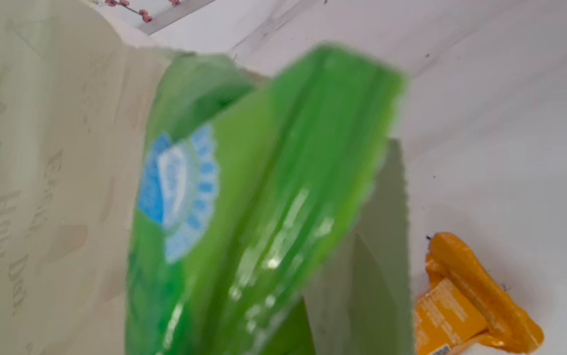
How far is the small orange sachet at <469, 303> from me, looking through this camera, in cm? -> around 28.7 cm
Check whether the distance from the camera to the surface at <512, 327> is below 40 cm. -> yes
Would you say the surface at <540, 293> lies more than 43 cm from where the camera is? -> no
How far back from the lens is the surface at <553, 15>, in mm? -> around 328 mm
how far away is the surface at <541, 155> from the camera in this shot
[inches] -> around 12.2 in
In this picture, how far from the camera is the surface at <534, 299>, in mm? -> around 290 mm
